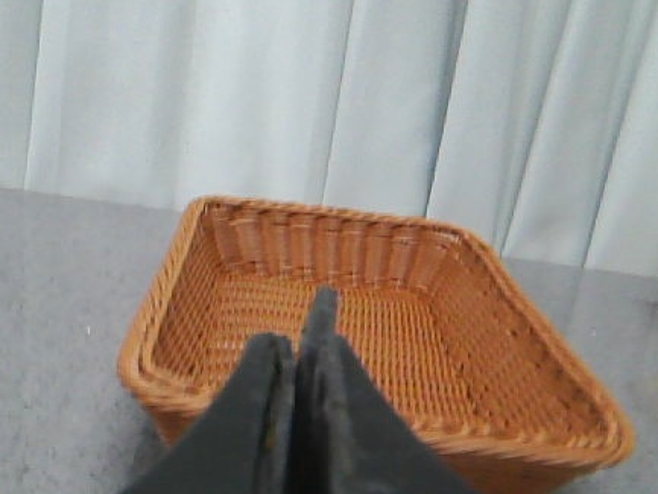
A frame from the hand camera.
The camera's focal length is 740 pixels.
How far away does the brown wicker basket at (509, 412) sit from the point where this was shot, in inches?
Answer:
approximately 17.3 in
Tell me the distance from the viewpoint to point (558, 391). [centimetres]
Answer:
approximately 41.5 cm
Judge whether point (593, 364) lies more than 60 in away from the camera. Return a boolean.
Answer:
false
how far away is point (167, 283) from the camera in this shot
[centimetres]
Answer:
approximately 43.5 cm
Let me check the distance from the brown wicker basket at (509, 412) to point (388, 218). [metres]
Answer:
approximately 0.245 m
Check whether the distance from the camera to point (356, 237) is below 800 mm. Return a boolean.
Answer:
true
